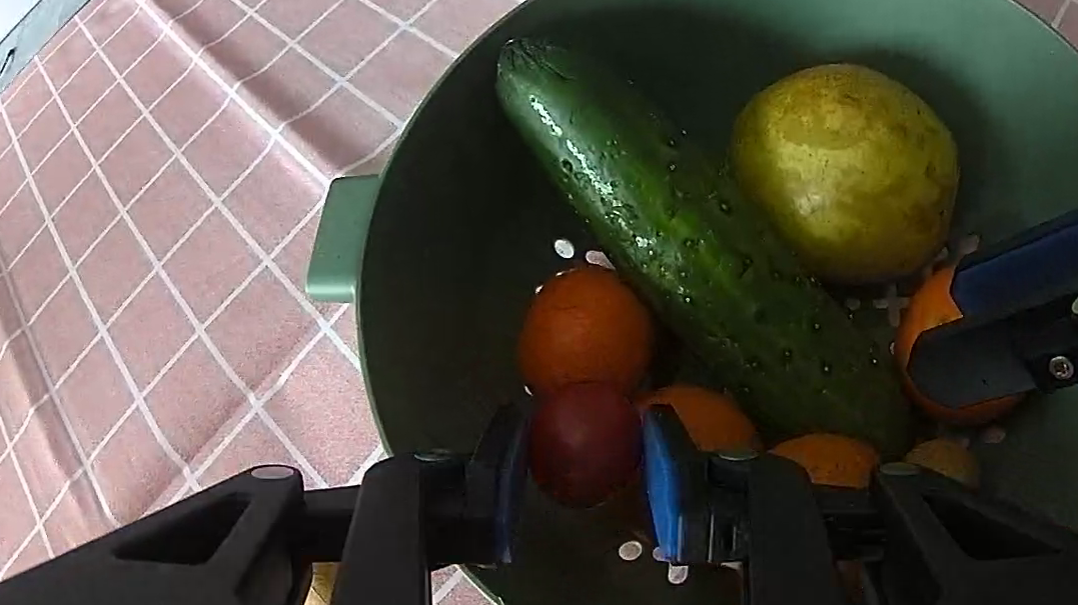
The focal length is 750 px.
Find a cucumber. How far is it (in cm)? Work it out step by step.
Pixel: (665, 208)
Edge pixels: (648, 303), (749, 204)
Size in the image = sqrt((749 - 648)^2 + (303 - 204)^2) = 141 px
Actual size ≈ 3.6 cm
Depth = focal length * actual size / size in the image = 750 * 3.6 / 141 = 19.1 cm
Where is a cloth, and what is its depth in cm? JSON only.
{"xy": [86, 330], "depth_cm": 27.1}
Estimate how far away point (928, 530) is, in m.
0.08
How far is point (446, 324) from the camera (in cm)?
18.2
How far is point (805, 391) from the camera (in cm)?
18.0
